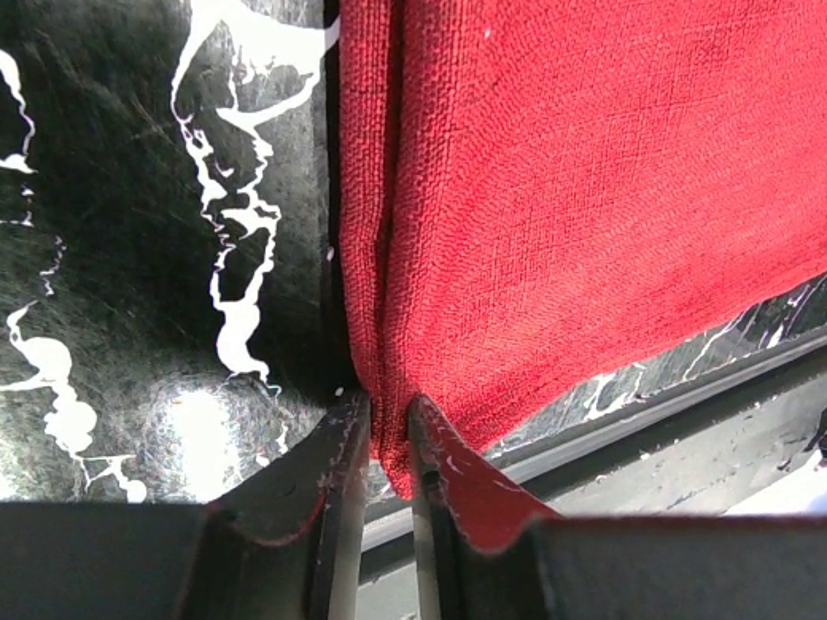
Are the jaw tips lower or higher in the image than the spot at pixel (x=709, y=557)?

higher

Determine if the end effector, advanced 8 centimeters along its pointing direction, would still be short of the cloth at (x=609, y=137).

no

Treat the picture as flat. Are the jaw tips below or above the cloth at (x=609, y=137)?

below

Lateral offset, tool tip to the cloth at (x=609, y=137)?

right 48 millimeters

